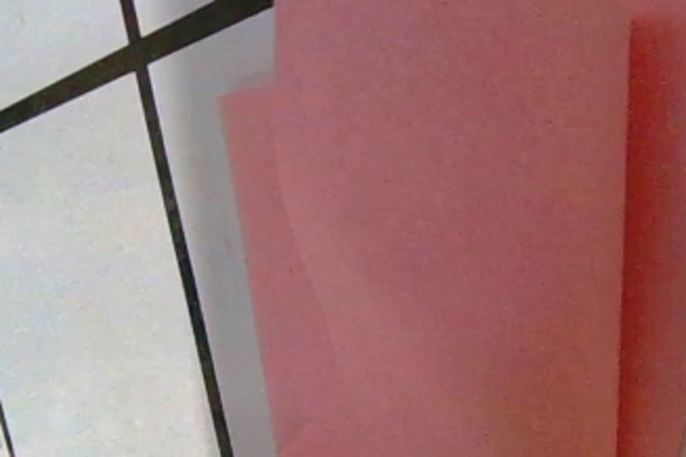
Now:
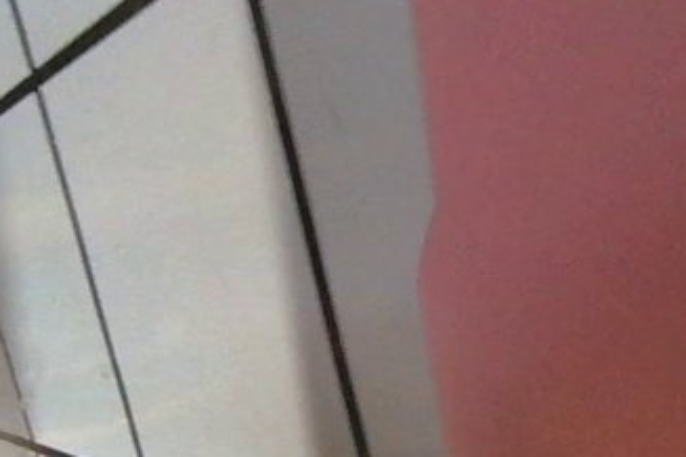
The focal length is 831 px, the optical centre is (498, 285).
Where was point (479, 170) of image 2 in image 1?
[345, 312]
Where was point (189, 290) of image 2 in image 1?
[83, 373]
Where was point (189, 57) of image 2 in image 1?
[89, 161]
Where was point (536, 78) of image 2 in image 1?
[392, 244]
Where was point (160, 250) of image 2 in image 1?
[56, 332]
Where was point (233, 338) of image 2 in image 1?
[125, 423]
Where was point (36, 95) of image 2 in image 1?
out of view
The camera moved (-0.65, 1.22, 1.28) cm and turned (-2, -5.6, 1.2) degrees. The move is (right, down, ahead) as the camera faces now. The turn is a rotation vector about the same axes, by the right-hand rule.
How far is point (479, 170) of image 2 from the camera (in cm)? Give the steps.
In image 1: (345, 312)
Lens distortion: small
Without the rotation = (345, 312) rotated by (2, 5.6, -1.2) degrees = (428, 285)
Disparity in y = 285 − 170 = 115 px
Pixels from centre = 285 − 285 = 0 px
Depth = (focal length × move down − pixels from centre × move ahead) / disparity = (831 × 1.22 − 0 × 1.28) / 115 = (1013.82 − 0) / 115 = 1013.82 / 115 = 8.8 cm
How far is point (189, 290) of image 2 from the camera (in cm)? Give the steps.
In image 1: (83, 373)
Lens distortion: small
Without the rotation = (83, 373) rotated by (2, 5.6, -1.2) degrees = (183, 348)
Disparity in y = 348 − 290 = 58 px
Pixels from centre = 348 − 285 = 63 px
Depth = (focal length × move down − pixels from centre × move ahead) / disparity = (831 × 1.22 − 63 × 1.28) / 58 = (1013.82 − 80.64) / 58 = 933.18 / 58 = 16.1 cm
